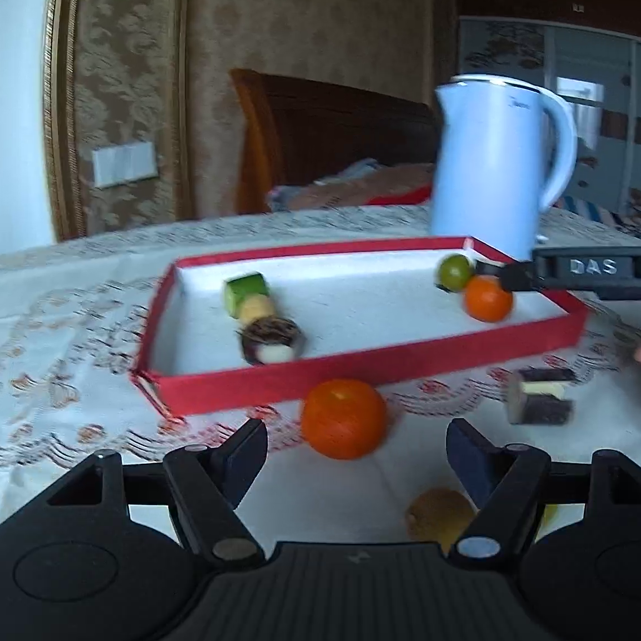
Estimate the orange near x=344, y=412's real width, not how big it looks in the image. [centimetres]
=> 4.2 centimetres
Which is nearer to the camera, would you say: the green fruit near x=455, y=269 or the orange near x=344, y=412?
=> the orange
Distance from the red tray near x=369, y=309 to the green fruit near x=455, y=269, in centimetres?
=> 9.1 centimetres
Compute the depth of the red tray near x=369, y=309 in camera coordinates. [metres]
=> 0.347 metres
